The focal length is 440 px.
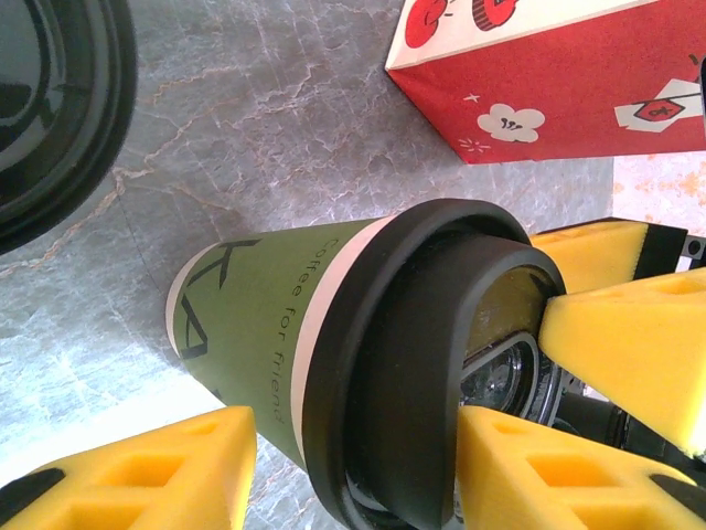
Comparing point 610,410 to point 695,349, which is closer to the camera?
point 695,349

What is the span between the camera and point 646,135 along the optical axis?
0.223 m

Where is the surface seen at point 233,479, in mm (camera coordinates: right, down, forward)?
(-21, 39, 79)

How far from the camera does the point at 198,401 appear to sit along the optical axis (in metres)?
0.183

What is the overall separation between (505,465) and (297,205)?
0.545 feet

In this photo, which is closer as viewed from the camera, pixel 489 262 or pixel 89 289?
pixel 489 262

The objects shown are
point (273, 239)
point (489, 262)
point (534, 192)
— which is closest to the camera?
point (489, 262)

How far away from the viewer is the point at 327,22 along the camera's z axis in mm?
217

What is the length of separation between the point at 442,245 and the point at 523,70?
0.523 ft

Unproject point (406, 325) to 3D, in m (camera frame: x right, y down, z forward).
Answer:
(0.012, 0.012, 0.085)

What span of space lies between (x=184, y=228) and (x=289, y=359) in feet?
0.331

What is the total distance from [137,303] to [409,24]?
0.210 meters

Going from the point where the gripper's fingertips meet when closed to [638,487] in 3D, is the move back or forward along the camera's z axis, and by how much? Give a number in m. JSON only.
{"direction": "back", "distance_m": 0.034}

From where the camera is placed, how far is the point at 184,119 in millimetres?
170

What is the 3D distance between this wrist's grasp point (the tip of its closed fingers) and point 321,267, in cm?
3.6

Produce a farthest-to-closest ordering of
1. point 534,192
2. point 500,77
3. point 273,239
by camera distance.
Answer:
point 534,192 > point 500,77 > point 273,239

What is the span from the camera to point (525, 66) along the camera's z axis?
20.8 centimetres

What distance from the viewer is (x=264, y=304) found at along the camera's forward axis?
110 mm

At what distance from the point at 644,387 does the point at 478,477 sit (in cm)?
4.9

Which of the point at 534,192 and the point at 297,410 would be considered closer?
the point at 297,410

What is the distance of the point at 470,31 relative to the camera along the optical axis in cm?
21.5

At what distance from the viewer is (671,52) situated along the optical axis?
0.577 feet

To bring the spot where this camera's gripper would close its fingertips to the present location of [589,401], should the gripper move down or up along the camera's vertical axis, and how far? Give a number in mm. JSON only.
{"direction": "down", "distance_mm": 108}

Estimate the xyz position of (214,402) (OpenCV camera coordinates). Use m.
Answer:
(-0.058, 0.059, 0.188)

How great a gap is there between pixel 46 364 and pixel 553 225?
0.455 metres

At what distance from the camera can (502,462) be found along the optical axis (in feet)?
0.221

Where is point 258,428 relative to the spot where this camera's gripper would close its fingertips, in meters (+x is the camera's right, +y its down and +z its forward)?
(-0.025, 0.009, 0.021)
